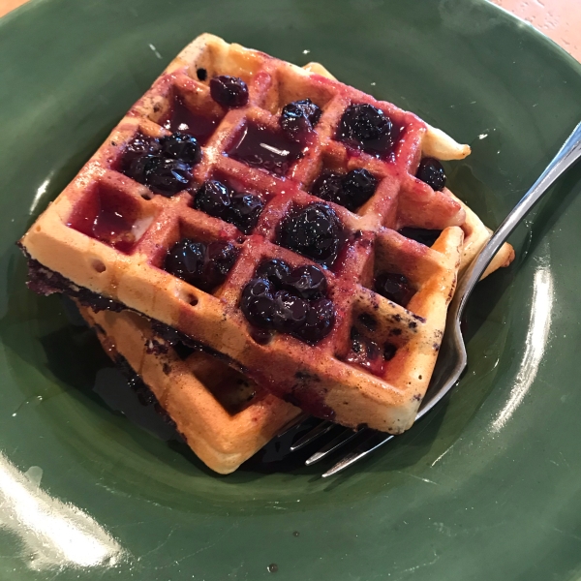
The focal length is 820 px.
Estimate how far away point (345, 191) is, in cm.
23.6
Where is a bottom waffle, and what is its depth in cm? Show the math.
Location: (197, 392)
Endpoints: (80, 307), (266, 443)
Size in pixels = √((266 - 80)² + (443 - 307)²) = 230 px
Real size ≈ 6.5 cm
Distance from the camera = focal length · real size / size in pixels = 820 · 6.5 / 230 = 23.2 cm
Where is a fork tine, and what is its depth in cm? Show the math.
Location: (360, 451)
Endpoints: (322, 476), (391, 434)
Size in pixels = √((391 - 322)² + (476 - 434)²) = 81 px
Real size ≈ 2.3 cm
Distance from the camera = focal length · real size / size in pixels = 820 · 2.3 / 81 = 23.3 cm
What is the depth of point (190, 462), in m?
0.236
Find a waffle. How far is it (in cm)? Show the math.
Location: (148, 225)
Endpoints: (90, 159), (443, 314)
Size in pixels = √((443 - 90)² + (314 - 159)²) = 386 px
Real size ≈ 10.5 cm
Distance from the camera = focal length · real size / size in pixels = 820 · 10.5 / 386 = 22.3 cm
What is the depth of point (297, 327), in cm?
20.8
